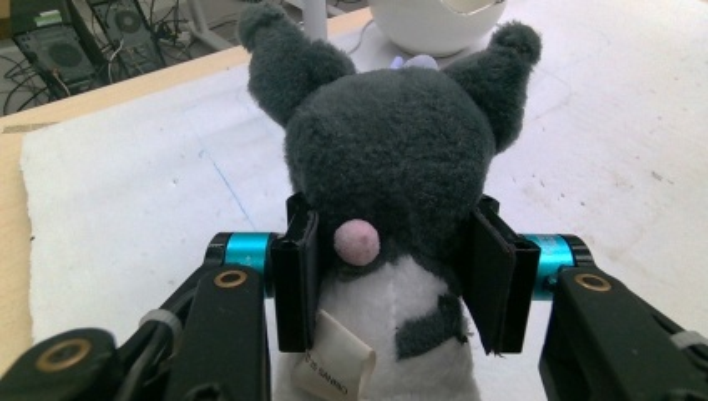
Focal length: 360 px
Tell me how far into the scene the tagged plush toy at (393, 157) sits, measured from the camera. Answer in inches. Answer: 3.2 inches
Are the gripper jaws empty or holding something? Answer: The gripper jaws are holding something.
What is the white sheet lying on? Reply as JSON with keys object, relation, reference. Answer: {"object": "white sheet", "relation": "on", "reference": "table"}
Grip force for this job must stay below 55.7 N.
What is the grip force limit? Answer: 55.7 N
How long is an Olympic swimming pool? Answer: 50 metres
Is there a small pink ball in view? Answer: Yes, there is.
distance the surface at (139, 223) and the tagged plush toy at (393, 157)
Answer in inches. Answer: 9.4 inches
